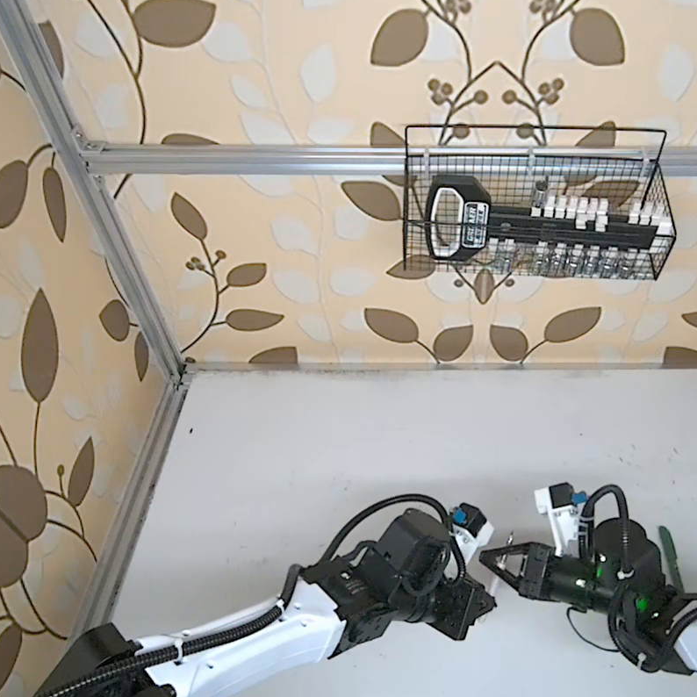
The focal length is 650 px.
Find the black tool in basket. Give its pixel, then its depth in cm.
(462, 224), 85.4 cm
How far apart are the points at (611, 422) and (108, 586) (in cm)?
89.1
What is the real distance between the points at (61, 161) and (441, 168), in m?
0.541
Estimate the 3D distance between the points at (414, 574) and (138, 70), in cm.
75.8
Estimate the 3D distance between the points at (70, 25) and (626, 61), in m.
0.713
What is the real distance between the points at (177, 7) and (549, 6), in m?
0.463
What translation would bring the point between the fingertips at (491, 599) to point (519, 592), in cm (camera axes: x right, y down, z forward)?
2.9, -2.4, -6.0
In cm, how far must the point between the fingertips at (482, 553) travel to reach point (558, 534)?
11.1
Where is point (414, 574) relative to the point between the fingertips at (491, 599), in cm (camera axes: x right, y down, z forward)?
-9.1, -6.7, -15.8
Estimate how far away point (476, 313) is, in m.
1.163
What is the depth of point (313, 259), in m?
1.077
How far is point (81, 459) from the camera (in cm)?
97.0
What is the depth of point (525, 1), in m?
0.794
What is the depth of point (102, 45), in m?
0.835
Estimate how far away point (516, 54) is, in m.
0.840
